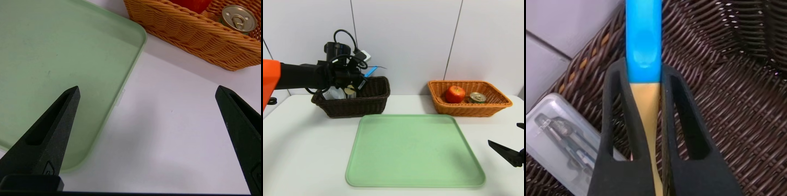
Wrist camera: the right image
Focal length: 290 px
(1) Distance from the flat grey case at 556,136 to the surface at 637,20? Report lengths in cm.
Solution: 9.0 centimeters
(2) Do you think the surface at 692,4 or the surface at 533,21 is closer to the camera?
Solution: the surface at 533,21
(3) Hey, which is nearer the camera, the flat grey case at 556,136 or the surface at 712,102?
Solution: the flat grey case at 556,136
